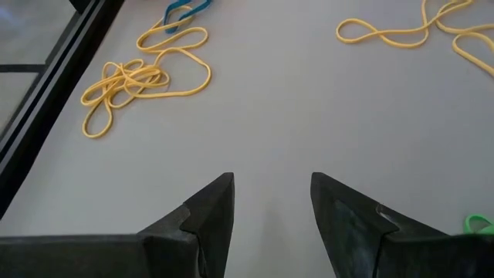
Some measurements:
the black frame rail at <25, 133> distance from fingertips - 22.9 centimeters
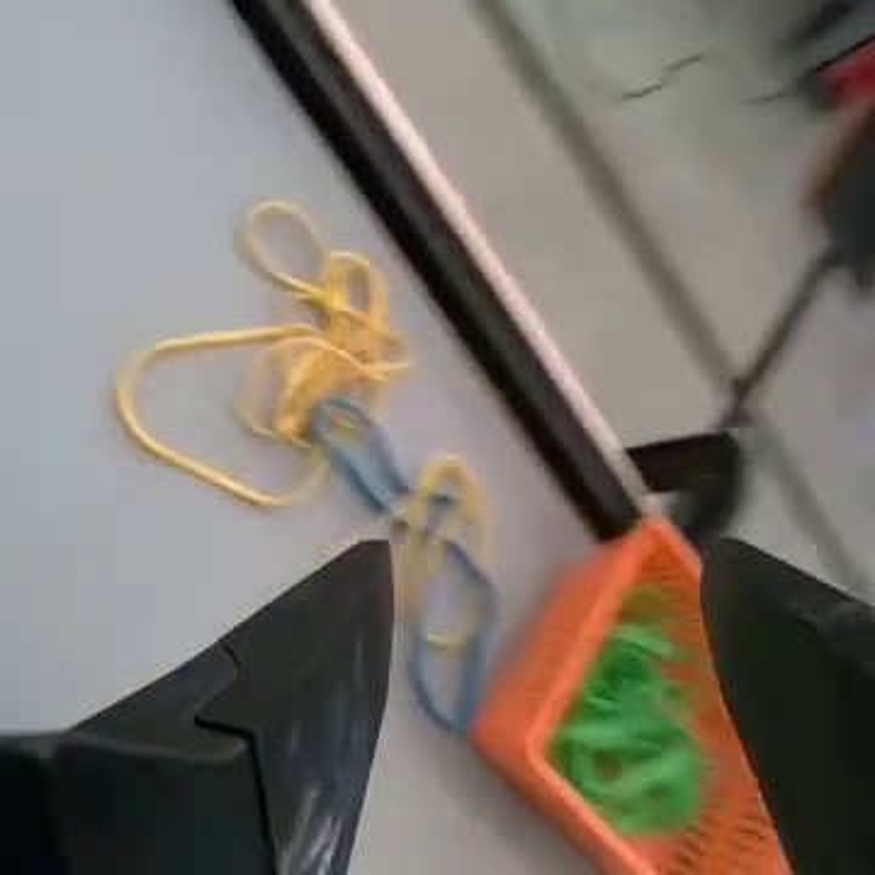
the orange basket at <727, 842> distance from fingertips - 29.8 centimeters
